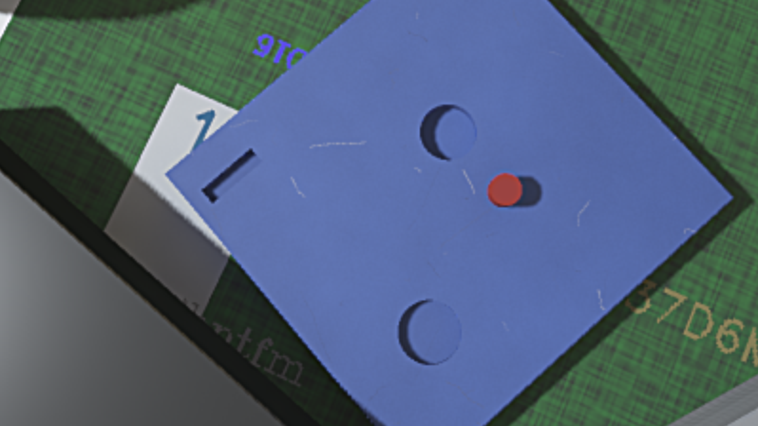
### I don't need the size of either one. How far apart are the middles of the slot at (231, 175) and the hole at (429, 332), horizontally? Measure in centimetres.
7.8 cm

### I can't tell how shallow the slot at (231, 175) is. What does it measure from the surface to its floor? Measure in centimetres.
0.4 cm

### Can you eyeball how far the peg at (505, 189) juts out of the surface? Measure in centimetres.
0.8 cm

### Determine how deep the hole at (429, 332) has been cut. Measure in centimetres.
0.4 cm

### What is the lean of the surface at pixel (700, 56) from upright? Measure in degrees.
90°

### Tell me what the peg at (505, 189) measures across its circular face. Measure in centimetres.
1.0 cm

